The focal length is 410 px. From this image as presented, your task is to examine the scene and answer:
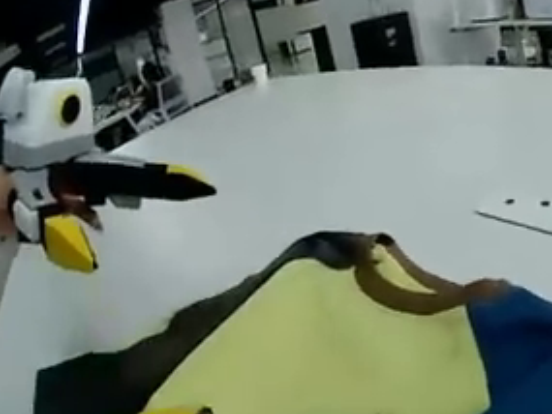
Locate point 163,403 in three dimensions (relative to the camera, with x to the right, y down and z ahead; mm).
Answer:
(-84, 124, 244)

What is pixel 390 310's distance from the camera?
25.4 centimetres

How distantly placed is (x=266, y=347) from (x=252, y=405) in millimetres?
46

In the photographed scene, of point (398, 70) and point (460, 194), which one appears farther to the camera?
point (398, 70)

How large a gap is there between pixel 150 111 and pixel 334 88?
4.199 metres

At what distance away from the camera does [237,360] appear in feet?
0.862

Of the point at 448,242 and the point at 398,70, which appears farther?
the point at 398,70

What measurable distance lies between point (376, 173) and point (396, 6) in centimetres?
243.3

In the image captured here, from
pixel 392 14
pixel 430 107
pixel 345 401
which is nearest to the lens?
pixel 345 401

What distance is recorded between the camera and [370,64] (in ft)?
8.427

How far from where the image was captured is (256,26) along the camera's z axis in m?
5.878

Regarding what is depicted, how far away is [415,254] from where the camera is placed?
0.316m

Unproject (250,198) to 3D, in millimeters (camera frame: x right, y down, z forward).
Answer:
(-35, -12, 555)

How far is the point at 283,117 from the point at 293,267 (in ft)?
2.251

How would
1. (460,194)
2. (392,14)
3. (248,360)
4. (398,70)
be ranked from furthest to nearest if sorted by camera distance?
(392,14) > (398,70) > (460,194) > (248,360)

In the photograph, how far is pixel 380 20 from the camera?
7.742ft

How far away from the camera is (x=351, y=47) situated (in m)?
2.955

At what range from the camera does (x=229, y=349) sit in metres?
0.272

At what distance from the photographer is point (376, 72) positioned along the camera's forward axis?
1143 mm

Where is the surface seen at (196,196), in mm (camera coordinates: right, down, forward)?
(-69, -9, 345)

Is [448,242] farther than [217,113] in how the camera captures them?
No

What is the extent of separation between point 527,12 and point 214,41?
4938 mm

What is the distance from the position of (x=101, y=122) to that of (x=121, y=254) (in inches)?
188.83
